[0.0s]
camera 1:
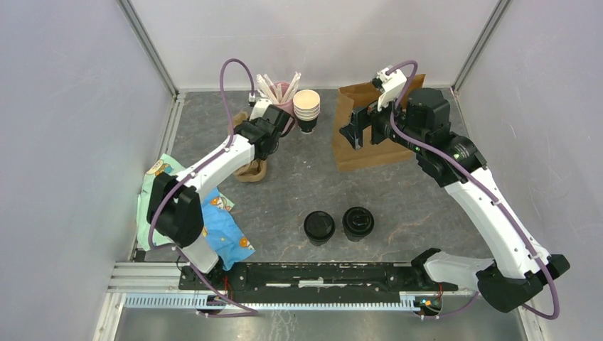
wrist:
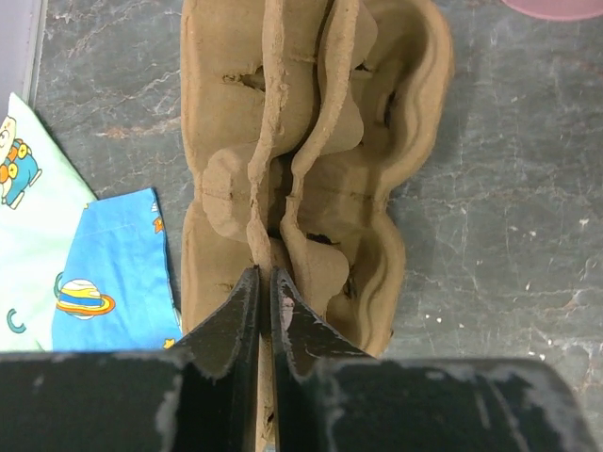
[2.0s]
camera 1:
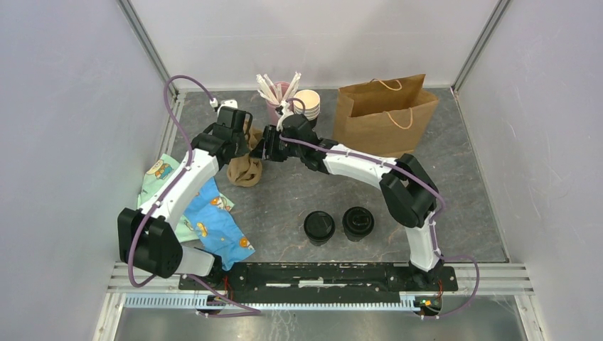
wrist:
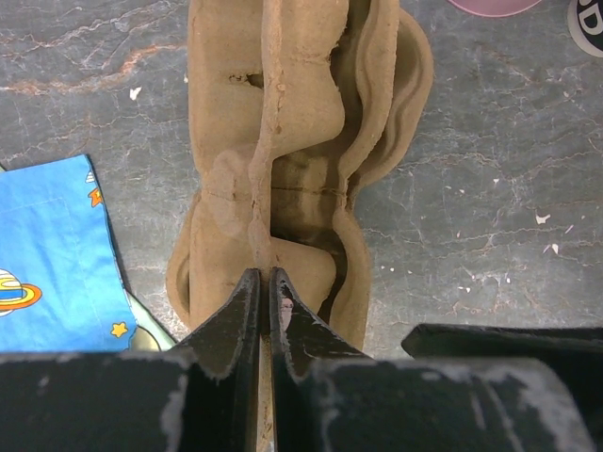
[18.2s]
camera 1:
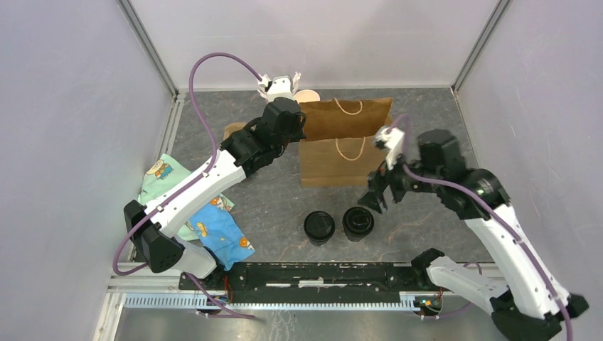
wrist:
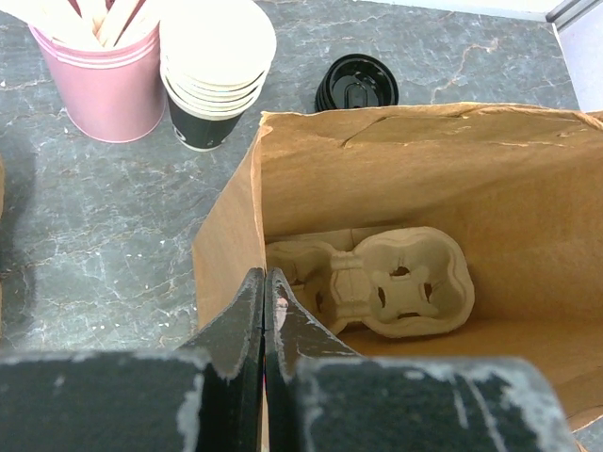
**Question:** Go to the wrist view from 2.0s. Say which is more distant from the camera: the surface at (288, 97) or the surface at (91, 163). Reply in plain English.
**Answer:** The surface at (91, 163) is the more distant one.

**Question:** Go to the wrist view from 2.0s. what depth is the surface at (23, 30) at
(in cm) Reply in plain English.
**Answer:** I'd say 27.5 cm.

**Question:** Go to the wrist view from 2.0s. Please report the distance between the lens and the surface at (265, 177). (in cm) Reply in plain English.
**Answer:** I'd estimate 14.8 cm.

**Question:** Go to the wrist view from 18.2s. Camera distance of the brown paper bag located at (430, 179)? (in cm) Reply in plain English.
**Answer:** It's roughly 29.2 cm from the lens.

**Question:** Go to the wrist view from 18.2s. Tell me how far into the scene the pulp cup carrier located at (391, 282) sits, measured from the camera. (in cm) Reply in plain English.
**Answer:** Roughly 38.1 cm from the viewpoint.

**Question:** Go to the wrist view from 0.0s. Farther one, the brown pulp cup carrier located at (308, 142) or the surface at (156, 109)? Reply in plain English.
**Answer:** The surface at (156, 109) is deeper.

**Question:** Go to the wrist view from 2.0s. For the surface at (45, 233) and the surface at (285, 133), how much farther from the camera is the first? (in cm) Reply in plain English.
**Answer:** Around 13.8 cm deeper.

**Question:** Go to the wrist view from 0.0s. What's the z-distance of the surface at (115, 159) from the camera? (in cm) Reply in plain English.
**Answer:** Estimated at 34.8 cm.

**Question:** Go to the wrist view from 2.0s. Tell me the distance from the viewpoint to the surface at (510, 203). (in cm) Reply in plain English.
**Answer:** About 31.6 cm.

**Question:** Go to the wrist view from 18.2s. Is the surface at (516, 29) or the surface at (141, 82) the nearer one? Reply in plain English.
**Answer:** Should be the surface at (141, 82).

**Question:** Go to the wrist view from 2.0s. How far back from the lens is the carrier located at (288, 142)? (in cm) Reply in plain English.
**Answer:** About 15.1 cm from the camera.

